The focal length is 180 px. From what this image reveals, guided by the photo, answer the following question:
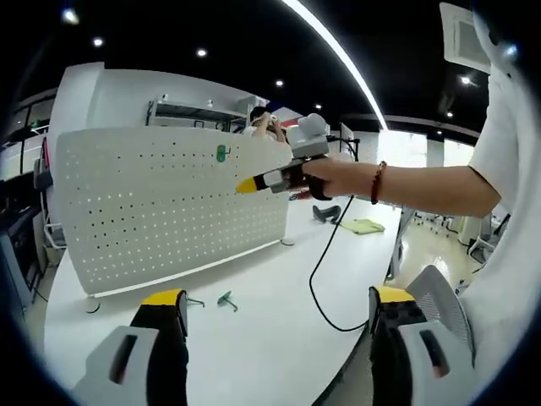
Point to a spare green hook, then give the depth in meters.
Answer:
[226, 300], 0.345 meters

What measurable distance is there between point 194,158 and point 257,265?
34.6 cm

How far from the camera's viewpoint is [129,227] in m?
0.291

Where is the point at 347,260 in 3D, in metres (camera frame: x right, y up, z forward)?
(0.250, -0.183, 0.565)

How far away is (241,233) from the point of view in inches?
21.44

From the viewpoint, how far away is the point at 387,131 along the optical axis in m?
4.450

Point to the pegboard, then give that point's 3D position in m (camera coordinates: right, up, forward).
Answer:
[168,203], at (-0.242, 0.009, 0.356)

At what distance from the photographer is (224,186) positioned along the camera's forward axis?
462mm

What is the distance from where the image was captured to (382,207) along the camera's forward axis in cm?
154.1

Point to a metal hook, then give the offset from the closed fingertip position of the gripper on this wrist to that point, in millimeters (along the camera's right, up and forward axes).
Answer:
[194, 301], offset (-174, -157, 202)

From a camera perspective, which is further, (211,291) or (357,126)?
(357,126)

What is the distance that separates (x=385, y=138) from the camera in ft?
14.833

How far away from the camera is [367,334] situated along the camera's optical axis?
0.810 ft

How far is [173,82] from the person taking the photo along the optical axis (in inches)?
77.92

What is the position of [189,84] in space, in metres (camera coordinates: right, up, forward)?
(-1.408, 2.039, 2.189)

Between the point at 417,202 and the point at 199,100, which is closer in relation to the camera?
the point at 417,202

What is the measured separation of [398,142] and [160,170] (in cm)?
598.8

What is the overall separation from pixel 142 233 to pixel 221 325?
0.259 m

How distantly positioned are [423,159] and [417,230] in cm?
233.4

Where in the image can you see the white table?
(253, 346)

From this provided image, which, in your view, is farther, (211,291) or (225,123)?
(225,123)
